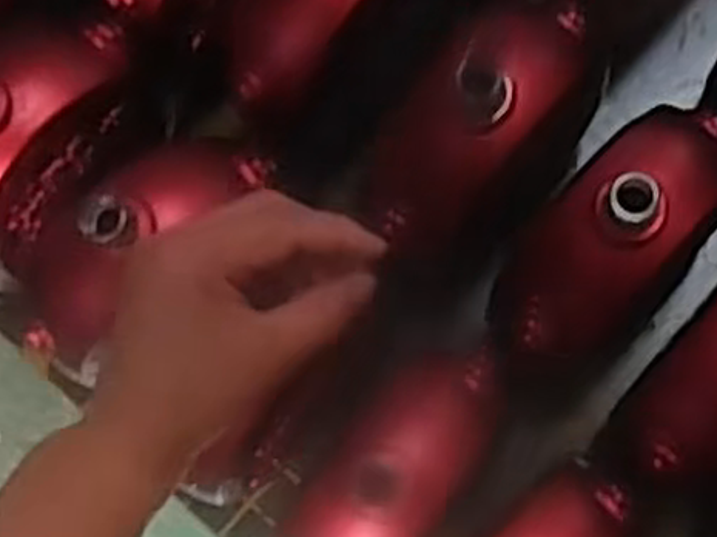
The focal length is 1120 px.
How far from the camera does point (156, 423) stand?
0.409 m

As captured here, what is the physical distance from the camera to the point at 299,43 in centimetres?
52.8

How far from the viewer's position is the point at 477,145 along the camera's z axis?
0.490 meters

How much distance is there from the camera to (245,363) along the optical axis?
43.2 centimetres

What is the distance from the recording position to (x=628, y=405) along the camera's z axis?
1.699ft

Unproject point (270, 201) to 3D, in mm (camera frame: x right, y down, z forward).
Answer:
(-33, -25, 442)

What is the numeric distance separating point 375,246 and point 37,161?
0.180m

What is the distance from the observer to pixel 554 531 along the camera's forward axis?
19.06 inches

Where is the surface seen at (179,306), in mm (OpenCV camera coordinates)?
(-65, 14, 414)

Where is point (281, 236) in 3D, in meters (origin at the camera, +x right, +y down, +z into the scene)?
(-0.029, -0.011, 0.431)

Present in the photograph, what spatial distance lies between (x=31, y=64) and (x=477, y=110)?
215mm

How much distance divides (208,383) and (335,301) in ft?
0.200

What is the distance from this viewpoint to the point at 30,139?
525 mm

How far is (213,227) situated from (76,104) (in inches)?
5.85

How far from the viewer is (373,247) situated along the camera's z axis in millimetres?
445

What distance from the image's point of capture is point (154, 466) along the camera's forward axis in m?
0.410
